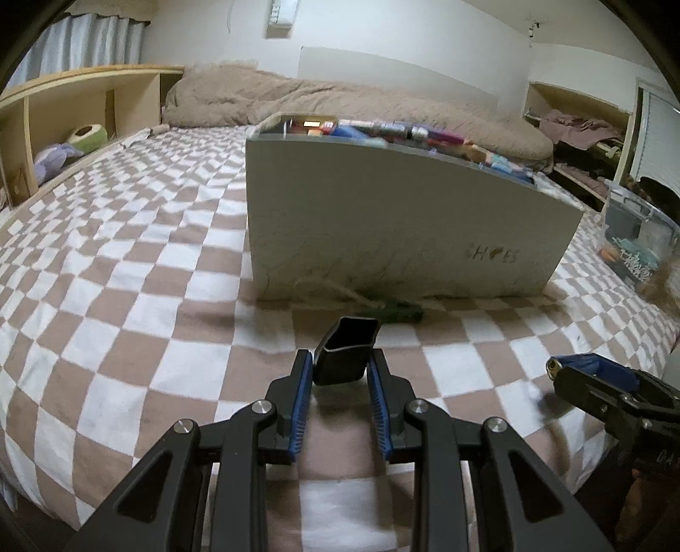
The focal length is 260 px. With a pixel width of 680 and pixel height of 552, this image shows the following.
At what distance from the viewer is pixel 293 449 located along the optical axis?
0.065 metres

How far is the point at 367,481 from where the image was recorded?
0.302ft

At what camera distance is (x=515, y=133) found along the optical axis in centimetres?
90.3

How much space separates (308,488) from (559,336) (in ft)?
0.782

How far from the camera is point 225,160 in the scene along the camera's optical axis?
1.465 ft

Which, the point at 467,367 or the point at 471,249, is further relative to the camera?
the point at 471,249

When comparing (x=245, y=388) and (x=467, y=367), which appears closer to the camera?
(x=245, y=388)

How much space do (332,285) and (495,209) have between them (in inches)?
5.06

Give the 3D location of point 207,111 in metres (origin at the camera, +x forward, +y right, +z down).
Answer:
(0.725, -0.494, -0.681)

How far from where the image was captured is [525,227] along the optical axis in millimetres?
167

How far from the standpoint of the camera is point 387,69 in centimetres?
94.4

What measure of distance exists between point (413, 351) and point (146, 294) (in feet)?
0.620

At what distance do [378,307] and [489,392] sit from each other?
0.305 feet

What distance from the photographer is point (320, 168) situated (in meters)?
0.127

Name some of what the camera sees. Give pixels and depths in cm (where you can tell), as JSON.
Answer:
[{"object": "small black hollow cap", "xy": [347, 350], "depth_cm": 10.2}, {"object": "pale shoe box", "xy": [404, 229], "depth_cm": 15.8}, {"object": "clear plastic bin", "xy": [638, 238]}, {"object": "beige quilt", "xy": [323, 102], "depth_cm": 84.4}]

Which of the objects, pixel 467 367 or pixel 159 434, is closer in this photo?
pixel 159 434

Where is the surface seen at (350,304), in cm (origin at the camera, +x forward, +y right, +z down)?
(17.8, 0.9, 0.9)

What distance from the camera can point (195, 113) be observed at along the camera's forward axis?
71.5cm
